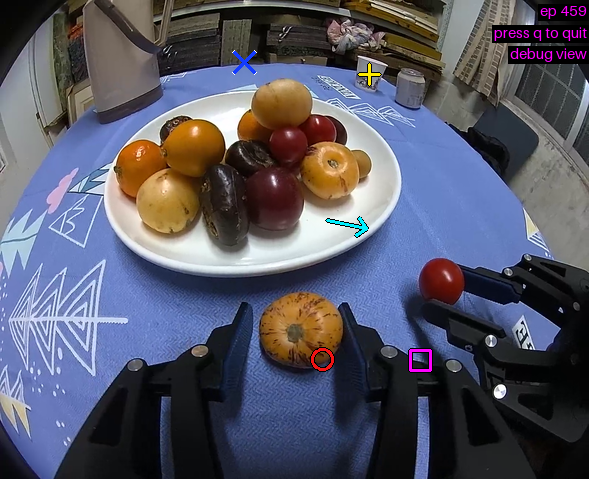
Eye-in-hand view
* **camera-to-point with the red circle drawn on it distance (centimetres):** 9.6
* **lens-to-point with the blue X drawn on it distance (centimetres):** 97.5
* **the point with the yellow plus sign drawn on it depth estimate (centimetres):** 37.7
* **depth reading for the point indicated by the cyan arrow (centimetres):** 12.4
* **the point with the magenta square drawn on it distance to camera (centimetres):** 11.8
